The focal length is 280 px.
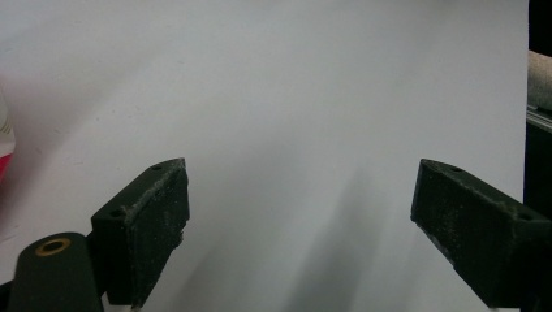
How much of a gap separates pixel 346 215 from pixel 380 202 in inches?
0.78

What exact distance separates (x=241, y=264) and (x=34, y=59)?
0.189 m

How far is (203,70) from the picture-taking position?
0.186 meters

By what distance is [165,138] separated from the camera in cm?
15.3

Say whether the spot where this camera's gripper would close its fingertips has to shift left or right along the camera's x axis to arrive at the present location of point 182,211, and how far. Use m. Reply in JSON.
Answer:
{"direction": "left", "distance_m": 0.040}

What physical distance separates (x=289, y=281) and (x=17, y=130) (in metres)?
0.161

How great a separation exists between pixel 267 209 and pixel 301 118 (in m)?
0.061

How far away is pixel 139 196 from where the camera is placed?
7.0cm

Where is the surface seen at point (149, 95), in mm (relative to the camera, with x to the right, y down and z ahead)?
(-77, -37, 170)

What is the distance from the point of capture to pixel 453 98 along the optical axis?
0.190 metres

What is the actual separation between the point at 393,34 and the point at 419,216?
186mm

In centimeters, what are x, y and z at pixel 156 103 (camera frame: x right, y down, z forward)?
(-7.1, -3.1, 16.7)

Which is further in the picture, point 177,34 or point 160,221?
point 177,34

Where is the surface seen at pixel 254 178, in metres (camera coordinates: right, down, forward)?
(-0.011, 0.011, 0.144)

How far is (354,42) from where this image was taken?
217mm

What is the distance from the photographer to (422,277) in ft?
0.406

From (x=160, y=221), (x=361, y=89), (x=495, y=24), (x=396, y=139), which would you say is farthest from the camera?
(x=495, y=24)

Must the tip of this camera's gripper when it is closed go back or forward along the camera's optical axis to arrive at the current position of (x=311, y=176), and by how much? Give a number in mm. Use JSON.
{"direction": "forward", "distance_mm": 33}

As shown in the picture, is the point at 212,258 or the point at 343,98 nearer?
the point at 212,258

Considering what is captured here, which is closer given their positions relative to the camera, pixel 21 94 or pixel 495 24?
pixel 21 94

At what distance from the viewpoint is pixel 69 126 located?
0.502 feet

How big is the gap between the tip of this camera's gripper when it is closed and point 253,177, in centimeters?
3.7

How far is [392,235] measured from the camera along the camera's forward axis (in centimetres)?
13.3

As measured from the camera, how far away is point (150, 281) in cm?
7.1

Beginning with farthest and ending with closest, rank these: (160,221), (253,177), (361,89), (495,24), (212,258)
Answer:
(495,24) → (361,89) → (253,177) → (212,258) → (160,221)

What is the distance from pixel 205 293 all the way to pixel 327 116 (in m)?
0.115

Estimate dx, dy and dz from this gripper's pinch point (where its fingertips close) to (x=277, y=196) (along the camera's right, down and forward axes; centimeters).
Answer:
(-0.9, 1.3, 2.5)
